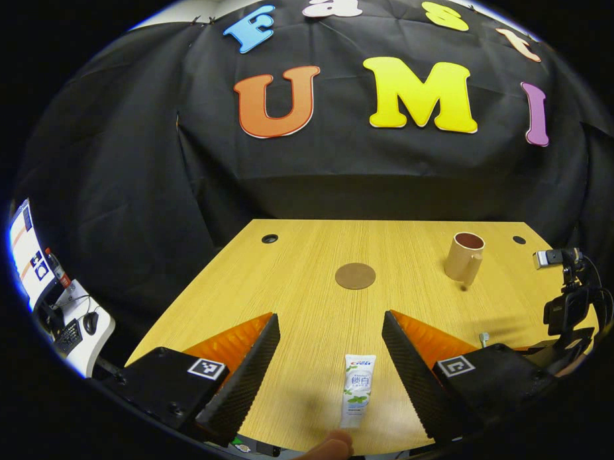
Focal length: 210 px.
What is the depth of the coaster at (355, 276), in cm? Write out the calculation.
Physical size ~ 8.1 cm
Edge pixels: (334, 276), (375, 276)
Apparent size = 375 - 334 = 41 px
Depth = focal length * physical size / apparent size = 210 * 8.1 / 41 = 41.5 cm
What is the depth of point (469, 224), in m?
0.554
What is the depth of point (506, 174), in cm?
49.3
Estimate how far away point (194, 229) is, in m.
0.691
